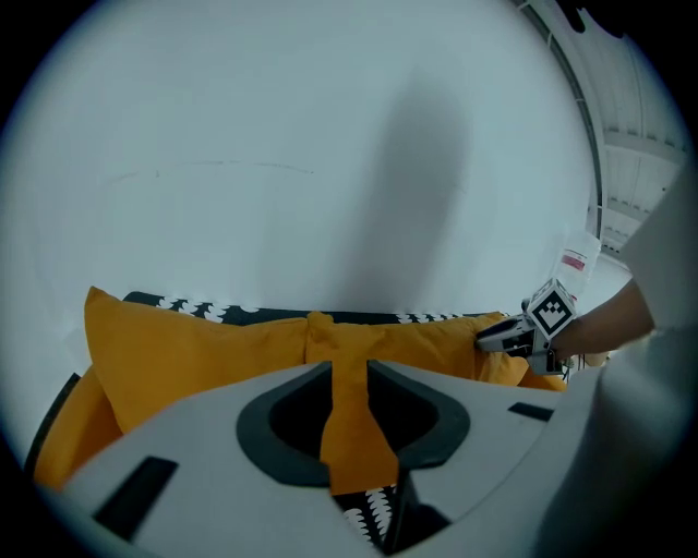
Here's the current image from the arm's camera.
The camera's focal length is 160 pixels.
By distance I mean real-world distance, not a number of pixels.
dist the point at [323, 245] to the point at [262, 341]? Somewhere around 21.0cm.
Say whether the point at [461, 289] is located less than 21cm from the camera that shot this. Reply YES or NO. NO
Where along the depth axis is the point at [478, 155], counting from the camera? Around 31.0cm.
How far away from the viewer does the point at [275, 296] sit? Approximately 34.9cm.
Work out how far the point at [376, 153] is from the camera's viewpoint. It's about 27.5cm away.
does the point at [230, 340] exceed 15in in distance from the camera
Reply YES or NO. NO
